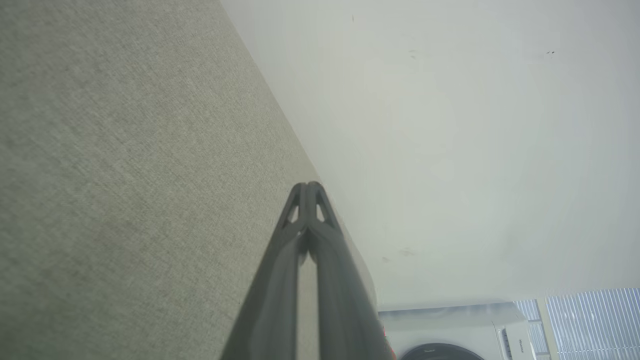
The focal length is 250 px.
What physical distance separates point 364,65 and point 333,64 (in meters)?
0.069

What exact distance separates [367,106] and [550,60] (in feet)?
1.301

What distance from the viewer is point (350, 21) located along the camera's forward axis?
0.484 m

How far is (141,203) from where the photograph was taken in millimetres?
154

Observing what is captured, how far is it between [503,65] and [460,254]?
2.296ft

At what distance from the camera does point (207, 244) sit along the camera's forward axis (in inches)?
7.59

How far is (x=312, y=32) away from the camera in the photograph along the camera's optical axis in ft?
1.646

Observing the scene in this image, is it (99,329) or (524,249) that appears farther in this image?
(524,249)

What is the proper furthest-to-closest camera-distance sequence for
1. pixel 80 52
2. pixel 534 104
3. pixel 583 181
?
pixel 583 181 > pixel 534 104 > pixel 80 52

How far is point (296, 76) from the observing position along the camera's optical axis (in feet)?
1.833

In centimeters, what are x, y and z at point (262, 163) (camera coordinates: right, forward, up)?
(-6.7, 29.6, 1.0)

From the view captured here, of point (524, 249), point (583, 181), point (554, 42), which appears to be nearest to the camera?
point (554, 42)

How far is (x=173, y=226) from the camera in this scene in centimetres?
17.0

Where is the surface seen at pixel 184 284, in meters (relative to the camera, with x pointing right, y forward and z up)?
(-0.093, 0.168, -0.078)

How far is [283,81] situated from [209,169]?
16.14 inches

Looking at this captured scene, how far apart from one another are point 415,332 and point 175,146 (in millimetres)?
1402

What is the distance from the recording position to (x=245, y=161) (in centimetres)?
26.4

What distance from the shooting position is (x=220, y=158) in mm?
231

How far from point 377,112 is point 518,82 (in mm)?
317

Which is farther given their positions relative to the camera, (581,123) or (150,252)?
(581,123)

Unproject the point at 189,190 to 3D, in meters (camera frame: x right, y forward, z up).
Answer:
(-0.100, 0.189, -0.015)

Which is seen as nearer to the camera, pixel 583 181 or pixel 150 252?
pixel 150 252

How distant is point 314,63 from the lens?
0.539 meters
